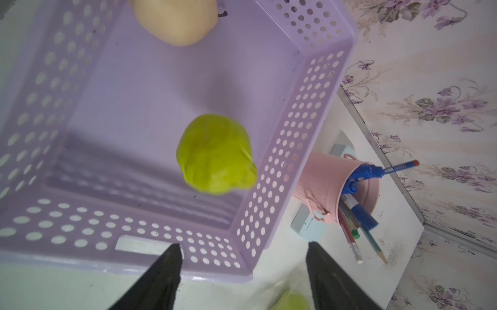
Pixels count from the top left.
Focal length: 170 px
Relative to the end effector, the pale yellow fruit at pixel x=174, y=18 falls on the left.
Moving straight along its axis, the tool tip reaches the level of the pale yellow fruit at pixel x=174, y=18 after 5.3 in.
